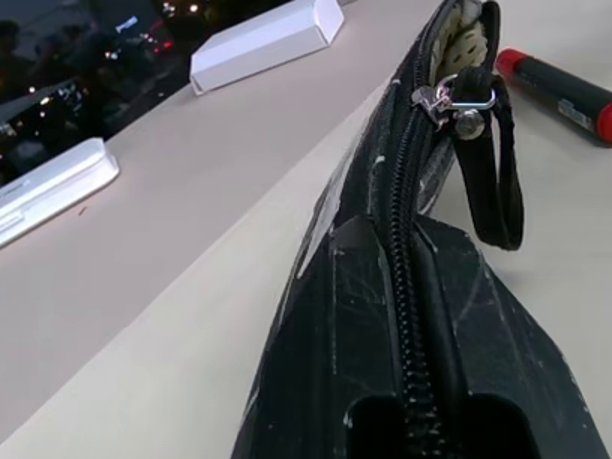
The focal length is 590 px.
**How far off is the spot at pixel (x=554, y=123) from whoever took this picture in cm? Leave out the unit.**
25.9

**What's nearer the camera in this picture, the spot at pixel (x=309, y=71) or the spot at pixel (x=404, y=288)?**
spot at pixel (x=404, y=288)

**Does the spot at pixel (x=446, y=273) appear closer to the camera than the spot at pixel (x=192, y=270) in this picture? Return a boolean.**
True

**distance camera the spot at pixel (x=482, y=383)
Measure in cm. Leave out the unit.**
6.2

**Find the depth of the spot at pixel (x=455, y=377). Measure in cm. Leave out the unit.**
6.4

